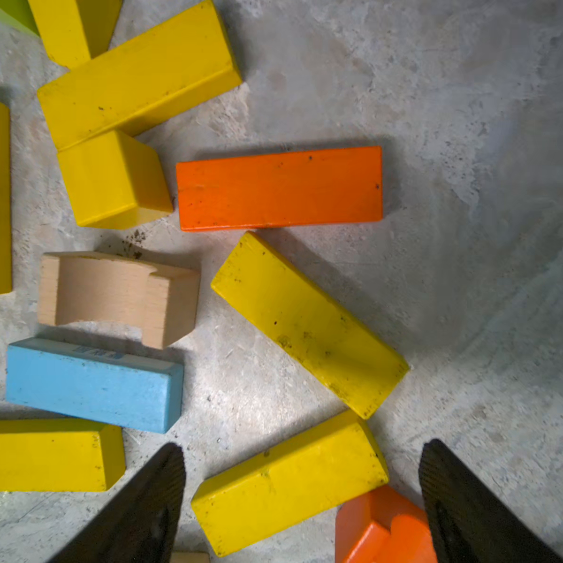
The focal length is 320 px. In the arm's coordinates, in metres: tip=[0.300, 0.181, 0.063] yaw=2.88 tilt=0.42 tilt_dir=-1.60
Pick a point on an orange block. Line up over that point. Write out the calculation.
Orange block: pixel (316, 186)
Going straight down, the gripper lands at: (305, 380)
Offset right in the picture ≈ 0.004 m
Offset up in the picture ≈ 0.085 m
Picture right, in the arm's axes = (cos(yaw), sin(yaw)) = (cos(2.88), sin(2.88)) = (-0.966, 0.259)
Picture up, in the arm's axes = (-sin(yaw), cos(yaw)) = (-0.259, -0.966)
Move = offset right × picture right + offset up × picture up = 0.004 × (-0.966, 0.259) + 0.085 × (-0.259, -0.966) = (-0.026, -0.081) m
Target = tip + move = (0.300, 0.181) + (-0.026, -0.081) = (0.274, 0.100) m
Distance to move = √((-0.026)² + (-0.081)²) = 0.085 m
Lined up before moving (within 0.02 m)? 0.085 ≥ 0.02, so no
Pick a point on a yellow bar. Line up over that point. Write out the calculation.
Yellow bar: pixel (360, 368)
Going straight down, the gripper lands at: (305, 380)
Offset right in the picture ≈ 0.025 m
Offset up in the picture ≈ 0.012 m
Picture right, in the arm's axes = (cos(yaw), sin(yaw)) = (cos(2.88), sin(2.88)) = (-0.966, 0.259)
Picture up, in the arm's axes = (-sin(yaw), cos(yaw)) = (-0.259, -0.966)
Move = offset right × picture right + offset up × picture up = 0.025 × (-0.966, 0.259) + 0.012 × (-0.259, -0.966) = (-0.027, -0.005) m
Target = tip + move = (0.300, 0.181) + (-0.027, -0.005) = (0.273, 0.176) m
Distance to move = √((-0.027)² + (-0.005)²) = 0.027 m
Lined up before moving (within 0.02 m)? 0.027 ≥ 0.02, so no
